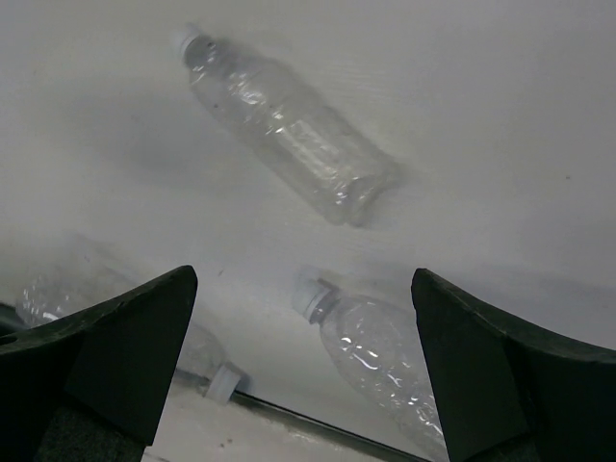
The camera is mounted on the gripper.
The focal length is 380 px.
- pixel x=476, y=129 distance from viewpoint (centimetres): 28.1
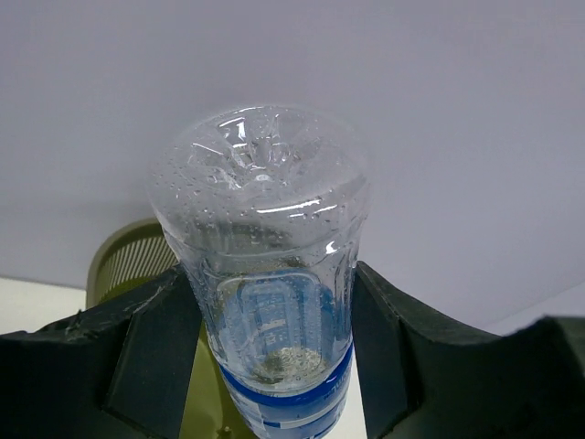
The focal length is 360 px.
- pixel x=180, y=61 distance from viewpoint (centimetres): 32.7
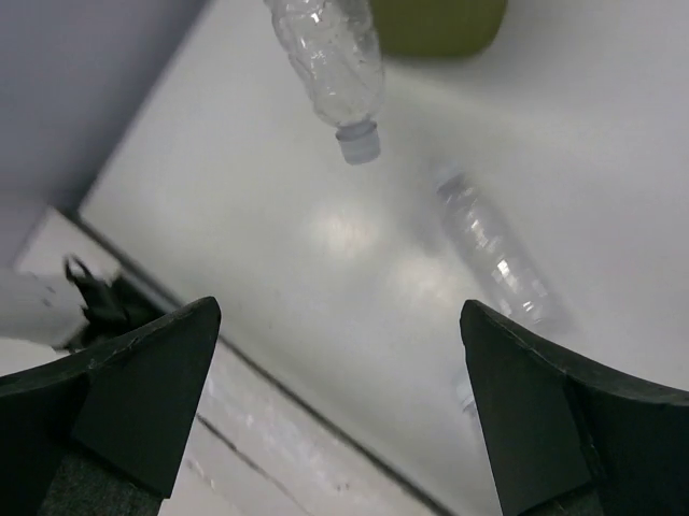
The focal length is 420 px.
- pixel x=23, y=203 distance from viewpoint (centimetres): 66.1
